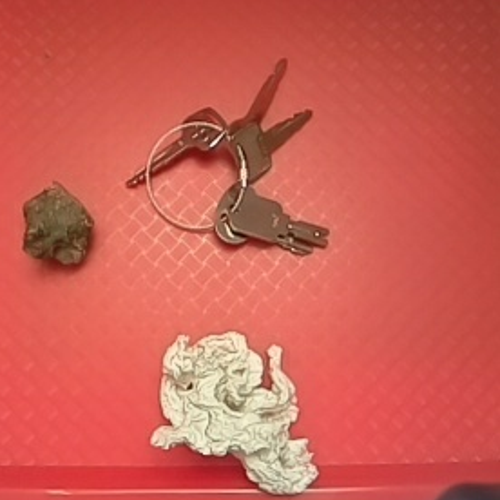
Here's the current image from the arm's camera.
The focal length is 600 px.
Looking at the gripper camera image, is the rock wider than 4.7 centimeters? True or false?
False.

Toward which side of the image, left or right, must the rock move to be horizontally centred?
Right.

